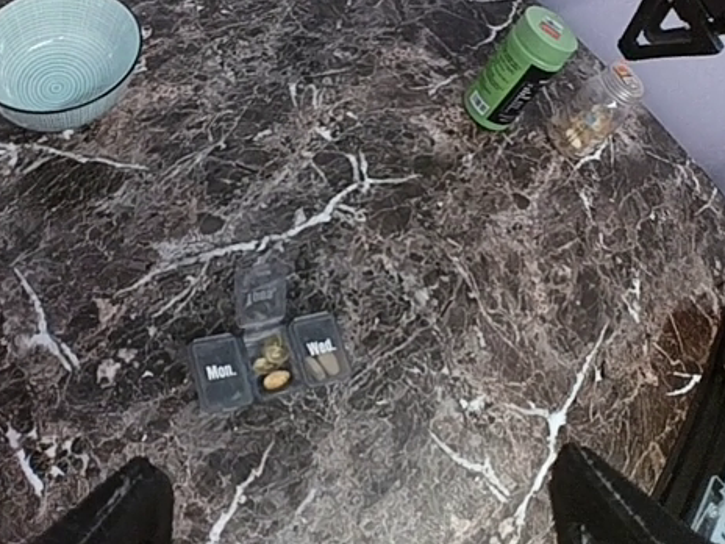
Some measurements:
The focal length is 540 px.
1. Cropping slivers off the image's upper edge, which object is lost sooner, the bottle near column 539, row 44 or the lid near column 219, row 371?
the bottle
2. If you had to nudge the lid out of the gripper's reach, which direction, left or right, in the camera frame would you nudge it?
left
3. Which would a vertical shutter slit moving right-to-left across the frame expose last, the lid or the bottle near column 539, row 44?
the lid
